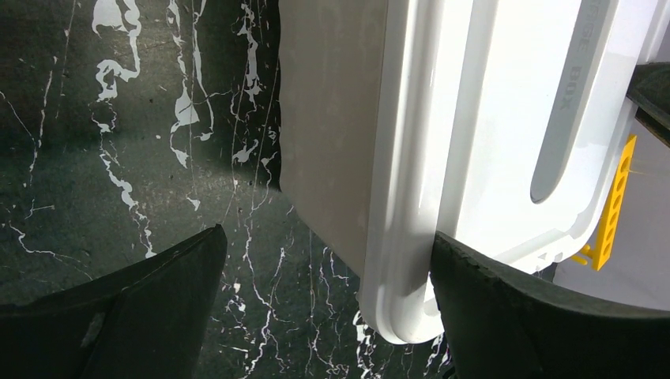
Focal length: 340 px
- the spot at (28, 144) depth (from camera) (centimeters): 17.5
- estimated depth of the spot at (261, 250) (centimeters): 27.9
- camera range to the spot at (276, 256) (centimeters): 28.9
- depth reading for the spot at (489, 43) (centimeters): 11.6
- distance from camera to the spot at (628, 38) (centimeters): 17.9
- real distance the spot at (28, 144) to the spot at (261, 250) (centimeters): 16.2
